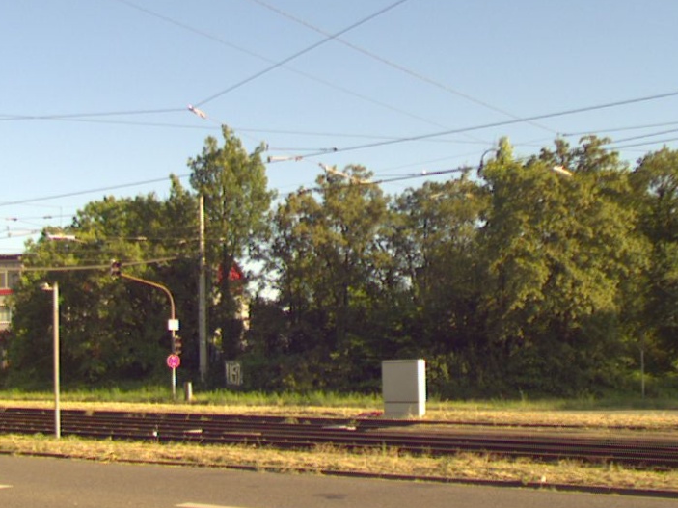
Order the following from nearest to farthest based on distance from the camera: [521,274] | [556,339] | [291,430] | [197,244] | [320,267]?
1. [291,430]
2. [521,274]
3. [556,339]
4. [320,267]
5. [197,244]

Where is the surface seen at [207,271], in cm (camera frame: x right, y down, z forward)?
(-775, 100, 5625)

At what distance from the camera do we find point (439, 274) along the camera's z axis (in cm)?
4963

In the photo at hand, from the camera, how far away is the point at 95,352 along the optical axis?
2167 inches

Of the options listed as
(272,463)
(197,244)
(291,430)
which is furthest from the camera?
(197,244)

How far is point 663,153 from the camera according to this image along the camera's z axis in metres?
44.7

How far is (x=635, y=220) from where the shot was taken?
143ft

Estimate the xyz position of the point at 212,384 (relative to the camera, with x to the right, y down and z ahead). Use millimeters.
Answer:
(-7136, 7096, 53427)

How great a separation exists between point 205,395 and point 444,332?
1392 cm

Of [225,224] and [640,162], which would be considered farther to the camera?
[225,224]

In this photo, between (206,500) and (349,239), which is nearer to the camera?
(206,500)

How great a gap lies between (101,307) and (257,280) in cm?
1028

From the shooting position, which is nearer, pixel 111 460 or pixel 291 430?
pixel 111 460

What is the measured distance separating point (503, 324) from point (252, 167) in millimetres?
19059

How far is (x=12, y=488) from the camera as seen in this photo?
11709 millimetres

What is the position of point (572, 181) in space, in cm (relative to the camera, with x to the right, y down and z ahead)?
(981, -290, 4223)

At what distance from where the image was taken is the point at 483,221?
52932mm

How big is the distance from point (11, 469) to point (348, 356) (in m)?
33.4

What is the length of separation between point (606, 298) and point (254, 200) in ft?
74.6

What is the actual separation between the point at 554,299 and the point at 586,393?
412 cm

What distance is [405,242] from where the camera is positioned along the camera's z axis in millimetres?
54447

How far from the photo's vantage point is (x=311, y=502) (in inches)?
406

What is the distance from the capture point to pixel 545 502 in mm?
10255
